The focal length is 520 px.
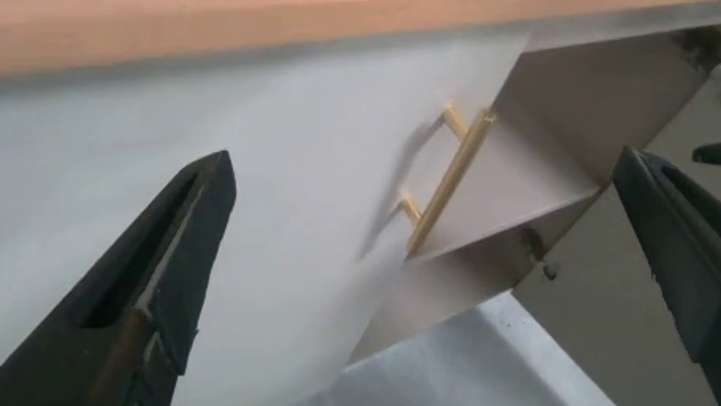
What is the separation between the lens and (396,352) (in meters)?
0.890

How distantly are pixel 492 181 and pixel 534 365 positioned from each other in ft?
1.504

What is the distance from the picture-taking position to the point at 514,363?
0.950 m

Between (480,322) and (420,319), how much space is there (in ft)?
0.632

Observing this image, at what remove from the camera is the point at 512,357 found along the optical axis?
0.955 meters

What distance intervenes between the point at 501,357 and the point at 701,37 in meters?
0.629

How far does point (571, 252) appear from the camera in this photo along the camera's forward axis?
79.1 centimetres

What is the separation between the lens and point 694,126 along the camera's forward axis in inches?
22.84

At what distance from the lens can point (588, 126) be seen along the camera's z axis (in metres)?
0.708

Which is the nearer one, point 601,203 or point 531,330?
point 601,203

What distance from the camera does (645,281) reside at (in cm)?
70.4

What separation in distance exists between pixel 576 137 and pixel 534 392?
485 millimetres

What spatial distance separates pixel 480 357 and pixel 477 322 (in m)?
0.067

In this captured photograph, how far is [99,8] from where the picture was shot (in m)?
0.139

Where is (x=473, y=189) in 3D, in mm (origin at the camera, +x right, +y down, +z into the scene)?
(149, -18, 673)

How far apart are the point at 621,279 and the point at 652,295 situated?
0.045 meters

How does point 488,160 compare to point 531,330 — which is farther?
point 531,330

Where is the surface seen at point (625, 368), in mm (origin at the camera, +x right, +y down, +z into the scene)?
(411, 257, 781)

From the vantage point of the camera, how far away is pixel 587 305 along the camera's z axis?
0.799 meters

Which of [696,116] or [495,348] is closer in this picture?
[696,116]

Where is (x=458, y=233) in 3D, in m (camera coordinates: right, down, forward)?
(0.119, 0.037, 0.616)
